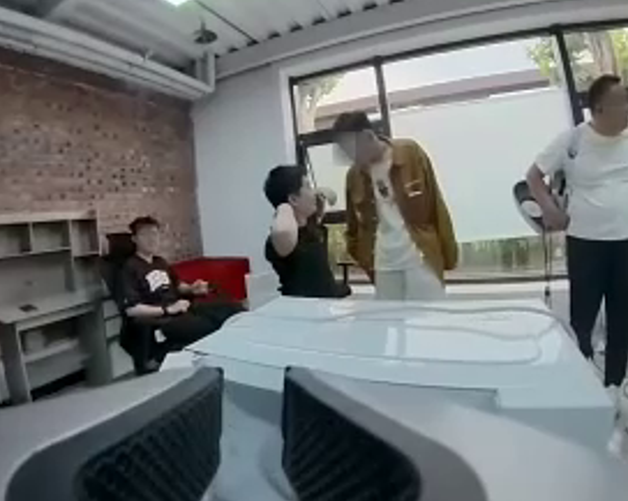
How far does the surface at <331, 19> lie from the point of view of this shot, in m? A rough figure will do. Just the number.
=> 2.9
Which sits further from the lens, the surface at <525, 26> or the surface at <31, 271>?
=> surface at <525, 26>
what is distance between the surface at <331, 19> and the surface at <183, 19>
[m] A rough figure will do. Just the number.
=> 1.4
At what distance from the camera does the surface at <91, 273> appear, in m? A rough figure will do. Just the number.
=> 2.4
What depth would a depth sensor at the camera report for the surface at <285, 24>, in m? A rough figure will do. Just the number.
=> 2.9
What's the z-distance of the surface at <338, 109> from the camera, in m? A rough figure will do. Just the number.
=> 3.5
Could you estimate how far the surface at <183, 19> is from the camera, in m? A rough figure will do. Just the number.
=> 2.5
